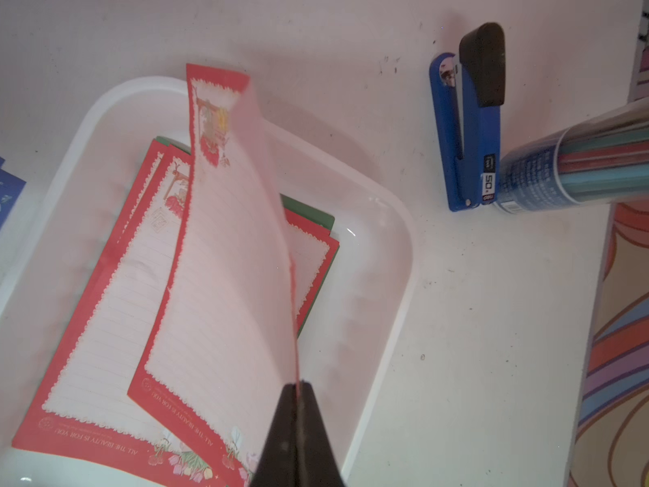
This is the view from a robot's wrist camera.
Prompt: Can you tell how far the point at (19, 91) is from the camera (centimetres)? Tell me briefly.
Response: Maybe 20.5 centimetres.

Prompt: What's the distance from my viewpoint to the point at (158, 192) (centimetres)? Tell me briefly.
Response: It's about 22.8 centimetres away.

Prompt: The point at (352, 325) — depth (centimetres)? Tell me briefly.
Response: About 26.3 centimetres.

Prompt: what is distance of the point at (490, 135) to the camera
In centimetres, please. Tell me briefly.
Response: 27.0 centimetres, roughly.

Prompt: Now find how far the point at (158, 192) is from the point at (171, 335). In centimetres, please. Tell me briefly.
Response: I'd say 11.6 centimetres.

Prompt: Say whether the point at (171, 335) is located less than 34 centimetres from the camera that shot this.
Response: yep

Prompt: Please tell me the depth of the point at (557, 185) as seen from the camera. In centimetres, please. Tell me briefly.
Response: Its depth is about 25.5 centimetres.

